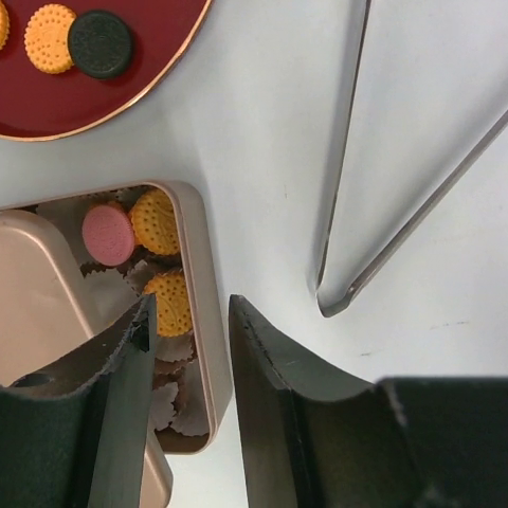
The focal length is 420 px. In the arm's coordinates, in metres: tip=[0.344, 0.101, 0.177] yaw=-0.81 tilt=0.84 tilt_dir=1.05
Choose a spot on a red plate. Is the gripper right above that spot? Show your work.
Red plate: pixel (1, 95)
Going straight down, the gripper lands at: (261, 261)
Offset right in the image ≈ -0.211 m
Offset up in the image ≈ 0.133 m
Image right, in the arm's axes = (cos(yaw), sin(yaw)) = (cos(-0.81), sin(-0.81)) = (0.689, -0.724)
Image up, in the arm's axes = (-sin(yaw), cos(yaw)) = (0.724, 0.689)
Move = offset right × image right + offset up × image up = -0.211 × (0.689, -0.724) + 0.133 × (0.724, 0.689) = (-0.049, 0.244) m
New position = tip + move = (0.344, 0.101) + (-0.049, 0.244) = (0.295, 0.345) m
Distance to move = √((-0.049)² + 0.244²) = 0.249 m
Lined up (within 0.02 m)? 0.249 ≥ 0.02, so no
